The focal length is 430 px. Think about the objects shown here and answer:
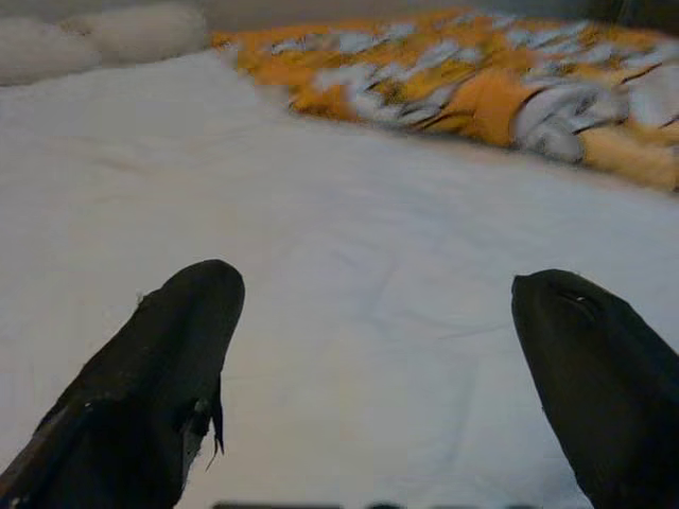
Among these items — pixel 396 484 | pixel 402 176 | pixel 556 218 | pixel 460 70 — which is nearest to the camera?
pixel 396 484

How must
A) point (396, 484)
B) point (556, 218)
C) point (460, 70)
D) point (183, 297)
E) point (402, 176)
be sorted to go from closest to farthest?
point (183, 297) → point (396, 484) → point (556, 218) → point (402, 176) → point (460, 70)

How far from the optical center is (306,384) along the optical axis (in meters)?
0.312

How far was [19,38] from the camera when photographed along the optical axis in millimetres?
927

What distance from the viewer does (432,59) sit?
0.910m

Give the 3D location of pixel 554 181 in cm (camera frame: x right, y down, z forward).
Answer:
(25.8, -8.7, 51.6)

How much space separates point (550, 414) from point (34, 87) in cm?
111.7

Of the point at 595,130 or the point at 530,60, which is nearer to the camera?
the point at 595,130

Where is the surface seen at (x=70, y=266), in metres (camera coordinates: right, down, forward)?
(-0.268, 0.013, 0.424)

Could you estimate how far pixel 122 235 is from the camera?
0.464 m

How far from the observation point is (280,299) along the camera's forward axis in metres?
0.380

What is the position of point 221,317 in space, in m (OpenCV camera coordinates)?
(-0.025, 0.013, 0.089)

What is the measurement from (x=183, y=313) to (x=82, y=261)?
0.425m

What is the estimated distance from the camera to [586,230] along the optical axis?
44.2 centimetres

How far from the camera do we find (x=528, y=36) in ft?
3.404

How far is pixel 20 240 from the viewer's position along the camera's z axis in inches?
18.23

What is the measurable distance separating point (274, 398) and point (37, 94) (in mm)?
887

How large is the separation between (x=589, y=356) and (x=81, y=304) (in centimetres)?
41.3

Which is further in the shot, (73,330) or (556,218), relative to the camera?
(556,218)

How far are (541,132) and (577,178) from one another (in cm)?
7.3

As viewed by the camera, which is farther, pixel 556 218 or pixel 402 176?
pixel 402 176

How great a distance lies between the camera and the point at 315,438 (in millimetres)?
281

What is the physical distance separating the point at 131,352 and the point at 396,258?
366mm
